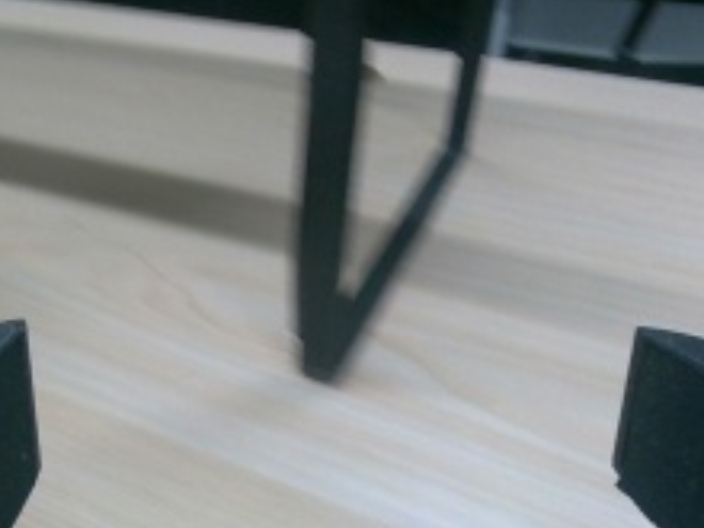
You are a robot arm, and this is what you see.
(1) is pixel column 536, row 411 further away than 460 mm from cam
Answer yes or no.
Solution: no
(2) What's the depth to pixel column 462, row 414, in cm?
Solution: That's 27.3 cm.
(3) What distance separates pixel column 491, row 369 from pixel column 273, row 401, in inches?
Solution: Estimated: 3.8 in.
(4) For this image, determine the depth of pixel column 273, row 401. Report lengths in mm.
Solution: About 264 mm from the camera.
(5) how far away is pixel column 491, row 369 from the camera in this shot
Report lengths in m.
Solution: I'd estimate 0.300 m.
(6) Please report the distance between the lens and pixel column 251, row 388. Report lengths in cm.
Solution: Maybe 26.8 cm.
